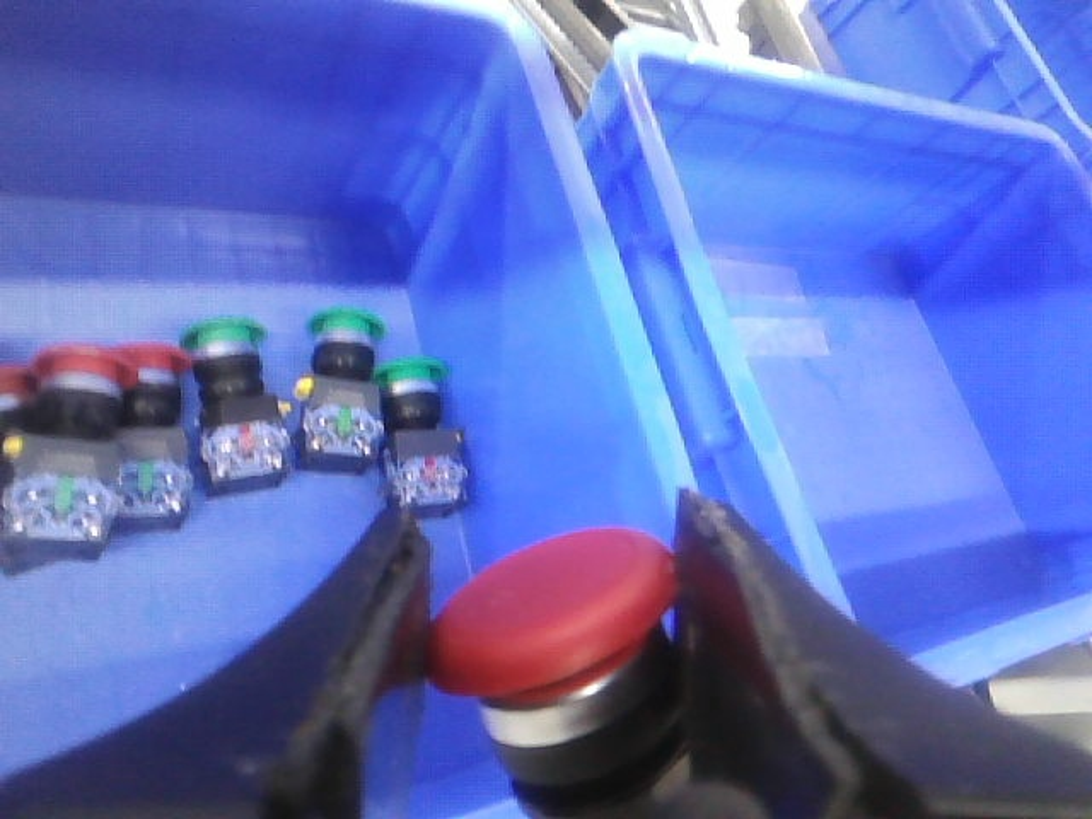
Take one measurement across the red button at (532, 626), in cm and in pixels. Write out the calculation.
Real size ≈ 3.0 cm
Edges: (431, 668), (672, 568)
Size in pixels = √((672 - 431)² + (668 - 568)²) = 261 px
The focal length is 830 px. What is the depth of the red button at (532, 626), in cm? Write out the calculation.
Depth = focal length × real size / size in pixels = 830 × 3.0 / 261 = 9.5 cm
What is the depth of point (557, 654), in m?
0.083
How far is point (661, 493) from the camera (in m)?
0.300
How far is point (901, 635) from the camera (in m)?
0.544
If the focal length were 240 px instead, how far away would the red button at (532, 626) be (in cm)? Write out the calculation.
Depth = focal length × real size / size in pixels = 240 × 3.0 / 261 = 2.8 cm
